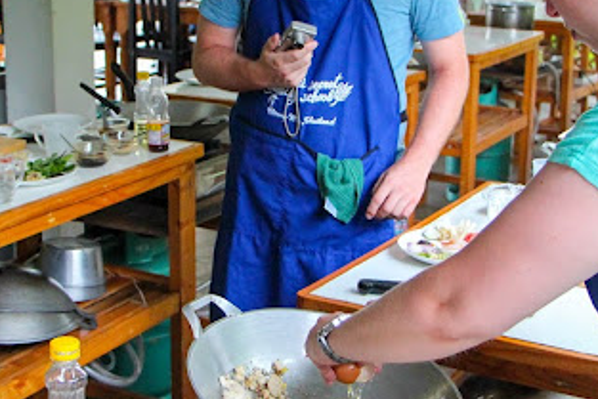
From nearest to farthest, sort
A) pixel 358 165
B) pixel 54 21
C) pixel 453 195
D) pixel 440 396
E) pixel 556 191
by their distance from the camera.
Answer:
pixel 556 191, pixel 440 396, pixel 358 165, pixel 54 21, pixel 453 195

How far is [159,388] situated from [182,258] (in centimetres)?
50

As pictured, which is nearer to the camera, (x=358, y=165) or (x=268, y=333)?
(x=268, y=333)

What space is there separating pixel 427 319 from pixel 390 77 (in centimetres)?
148

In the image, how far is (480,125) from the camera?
18.8ft

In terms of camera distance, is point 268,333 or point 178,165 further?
point 178,165

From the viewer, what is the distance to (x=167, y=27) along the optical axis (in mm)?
8501

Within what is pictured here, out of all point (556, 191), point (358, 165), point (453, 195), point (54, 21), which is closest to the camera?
point (556, 191)

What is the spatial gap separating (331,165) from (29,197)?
73 cm

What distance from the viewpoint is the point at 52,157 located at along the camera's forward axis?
282 cm

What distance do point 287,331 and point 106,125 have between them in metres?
1.26

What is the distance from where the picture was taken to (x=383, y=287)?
2.22 metres

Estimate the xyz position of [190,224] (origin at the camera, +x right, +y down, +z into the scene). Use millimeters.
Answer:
(-320, 72, 3101)

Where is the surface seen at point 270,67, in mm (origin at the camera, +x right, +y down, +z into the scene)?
(-68, -311, 2472)

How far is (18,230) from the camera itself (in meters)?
2.46

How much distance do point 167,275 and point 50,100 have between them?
1813 mm

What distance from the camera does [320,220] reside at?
2661mm

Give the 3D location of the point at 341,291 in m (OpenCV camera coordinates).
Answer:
(0.09, 0.19, 2.22)

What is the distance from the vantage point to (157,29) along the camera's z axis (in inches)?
337

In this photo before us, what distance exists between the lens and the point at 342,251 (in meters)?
2.68

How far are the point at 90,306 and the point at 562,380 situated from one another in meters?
1.46

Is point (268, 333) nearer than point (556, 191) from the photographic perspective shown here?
No

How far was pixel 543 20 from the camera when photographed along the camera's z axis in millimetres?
6955
